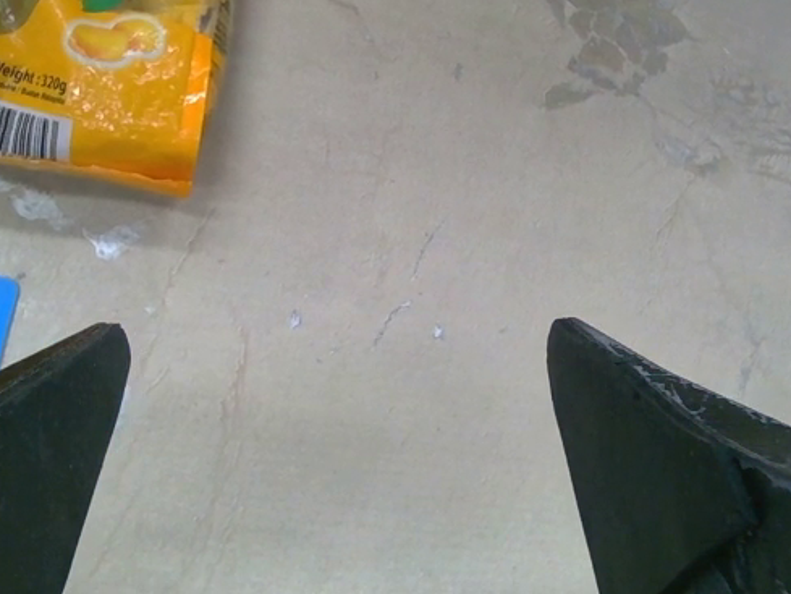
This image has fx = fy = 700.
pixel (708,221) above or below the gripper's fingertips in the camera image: above
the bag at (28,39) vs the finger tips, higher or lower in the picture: higher
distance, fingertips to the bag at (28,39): 17 cm
